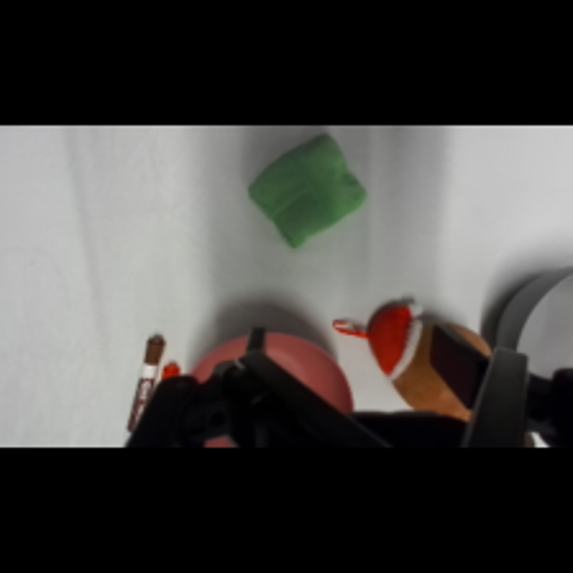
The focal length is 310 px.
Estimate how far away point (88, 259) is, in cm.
32.5
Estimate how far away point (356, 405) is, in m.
0.38
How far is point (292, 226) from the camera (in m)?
0.31
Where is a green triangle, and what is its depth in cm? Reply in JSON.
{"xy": [308, 190], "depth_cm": 28.5}
